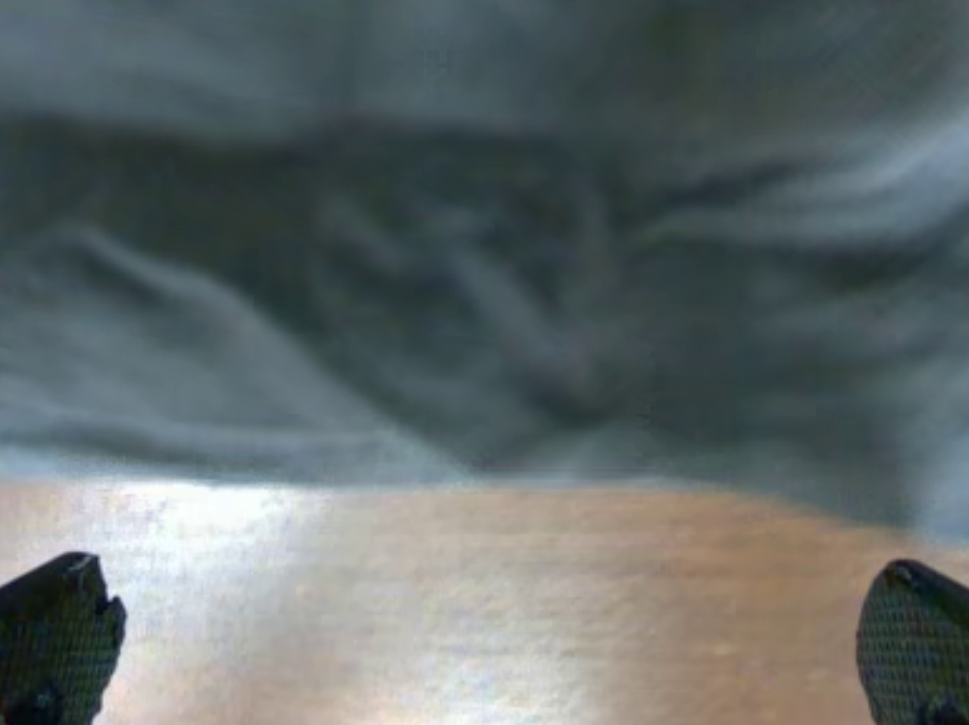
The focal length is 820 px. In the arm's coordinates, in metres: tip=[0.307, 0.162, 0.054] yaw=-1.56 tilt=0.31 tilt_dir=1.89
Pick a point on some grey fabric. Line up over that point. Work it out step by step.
Grey fabric: pixel (726, 169)
Where the gripper would land: (593, 319)
Offset right in the picture ≈ 0.019 m
Offset up in the picture ≈ 0.032 m
Picture right, in the arm's axes = (cos(yaw), sin(yaw)) = (cos(-1.56), sin(-1.56)) = (0.011, -1.000)
Picture up, in the arm's axes = (-sin(yaw), cos(yaw)) = (1.000, 0.011)
Move = offset right × picture right + offset up × picture up = 0.019 × (0.011, -1.000) + 0.032 × (1.000, 0.011) = (0.032, -0.019) m
New position = tip + move = (0.307, 0.162) + (0.032, -0.019) = (0.339, 0.143) m
Distance to move = √(0.032² + (-0.019)²) = 0.037 m
Lined up before moving (within 0.02 m)? 0.037 ≥ 0.02, so no
